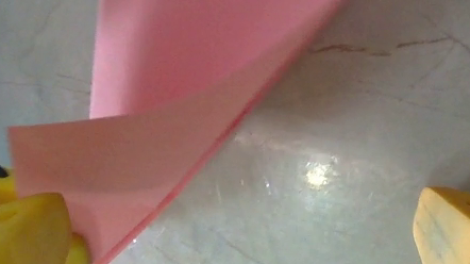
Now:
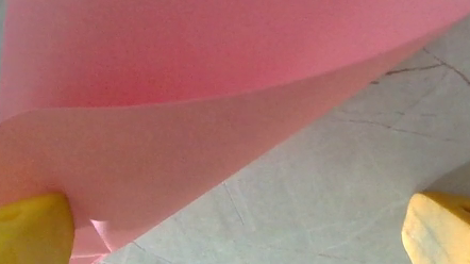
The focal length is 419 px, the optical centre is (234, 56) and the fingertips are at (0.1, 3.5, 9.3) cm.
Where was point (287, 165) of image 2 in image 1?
[310, 136]
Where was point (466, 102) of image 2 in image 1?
out of view
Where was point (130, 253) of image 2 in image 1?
[172, 213]
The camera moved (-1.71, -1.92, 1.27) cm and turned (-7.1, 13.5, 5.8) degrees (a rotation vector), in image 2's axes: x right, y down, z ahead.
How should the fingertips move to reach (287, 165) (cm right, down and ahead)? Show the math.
In image 1: (310, 136)
Lens distortion: small
With the camera's turn undone = (310, 136) rotated by (7.1, -13.5, -5.8) degrees = (215, 79)
Parallax in y = 79 - 165 = -86 px
Pixels from centre = 79 - 56 = 23 px
Depth = (focal length * move down - pixels from centre * move ahead) / parallax = (419 * (-1.92) - 23 * 1.27) / (-86) = (-804.48 - 29.21) / (-86) = -833.69 / (-86) = 9.7 cm
Right of the camera = (x - centre x) * depth / focal length = (287 - 234) * 9.7 / 419 = 1.2 cm
Down from the camera = (y - centre y) * depth / focal length = (165 - 56) * 9.7 / 419 = 2.5 cm
From the fingertips = (right, down, depth) - fingertips = (1.2, 2.5, 9.7) - (0.1, 3.5, 9.3) = (1.1, -1.0, 0.4) cm
Between the fingers? maybe
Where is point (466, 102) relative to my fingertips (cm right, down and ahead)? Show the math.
In image 1: out of view, so can't triangulate
Estimated depth ~ 7.9 cm
Right of the camera = (x - centre x) * depth / focal length = (466 - 234) * 7.9 / 419 = 4.4 cm
Down from the camera = (y - centre y) * depth / focal length = (102 - 56) * 7.9 / 419 = 0.9 cm
From the fingertips = (right, down, depth) - fingertips = (4.4, 0.9, 7.9) - (0.1, 3.5, 9.3) = (4.3, -2.6, -1.4) cm
Between the fingers? no
